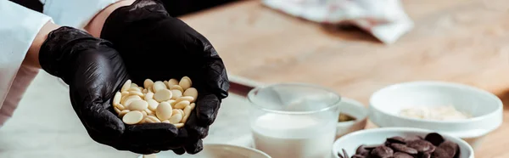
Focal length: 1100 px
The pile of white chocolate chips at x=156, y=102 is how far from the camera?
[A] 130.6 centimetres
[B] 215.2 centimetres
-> [A]
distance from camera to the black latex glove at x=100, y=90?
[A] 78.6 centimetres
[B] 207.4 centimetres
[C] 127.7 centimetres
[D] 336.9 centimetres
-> [C]
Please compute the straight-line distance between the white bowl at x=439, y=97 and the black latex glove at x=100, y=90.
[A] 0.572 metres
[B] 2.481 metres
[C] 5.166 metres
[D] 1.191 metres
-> [A]
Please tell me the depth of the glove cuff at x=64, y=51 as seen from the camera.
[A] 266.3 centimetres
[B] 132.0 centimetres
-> [B]
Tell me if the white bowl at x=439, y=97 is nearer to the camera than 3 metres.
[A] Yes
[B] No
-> [A]
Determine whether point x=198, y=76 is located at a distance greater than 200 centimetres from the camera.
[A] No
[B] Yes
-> [A]
